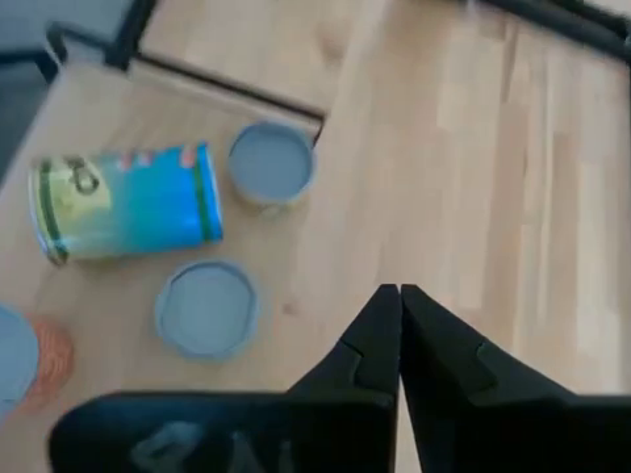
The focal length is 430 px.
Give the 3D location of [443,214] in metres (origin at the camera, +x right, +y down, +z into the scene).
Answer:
(0.164, -0.028, 0.534)

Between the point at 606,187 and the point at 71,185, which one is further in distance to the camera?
the point at 606,187

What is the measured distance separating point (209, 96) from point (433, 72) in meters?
0.369

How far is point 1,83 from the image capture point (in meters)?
1.197

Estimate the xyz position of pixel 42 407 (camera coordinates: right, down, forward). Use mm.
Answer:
(-163, 103, 269)

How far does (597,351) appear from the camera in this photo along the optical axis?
1.733 feet

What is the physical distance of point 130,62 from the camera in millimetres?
509

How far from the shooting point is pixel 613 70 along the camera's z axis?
67.3 centimetres

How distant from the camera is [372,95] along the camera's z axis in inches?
22.02

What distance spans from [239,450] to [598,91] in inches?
32.12

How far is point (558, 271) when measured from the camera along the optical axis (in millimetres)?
547

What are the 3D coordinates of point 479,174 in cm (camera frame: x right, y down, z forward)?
(22.2, -8.5, 56.2)

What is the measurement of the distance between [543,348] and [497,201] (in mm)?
198

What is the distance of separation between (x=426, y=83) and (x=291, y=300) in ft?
1.168

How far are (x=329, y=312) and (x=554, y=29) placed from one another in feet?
1.963

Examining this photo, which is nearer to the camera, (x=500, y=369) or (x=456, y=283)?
(x=500, y=369)

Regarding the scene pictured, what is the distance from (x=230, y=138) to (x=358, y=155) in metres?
0.224

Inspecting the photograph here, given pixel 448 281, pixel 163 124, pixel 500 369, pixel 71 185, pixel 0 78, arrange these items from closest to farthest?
1. pixel 500 369
2. pixel 71 185
3. pixel 163 124
4. pixel 448 281
5. pixel 0 78

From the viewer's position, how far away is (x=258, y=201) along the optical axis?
0.310 meters

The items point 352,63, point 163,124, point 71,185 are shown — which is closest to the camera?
point 71,185

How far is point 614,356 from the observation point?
53.1 cm

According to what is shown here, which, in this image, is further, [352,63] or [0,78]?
[0,78]

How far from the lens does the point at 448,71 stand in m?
0.598
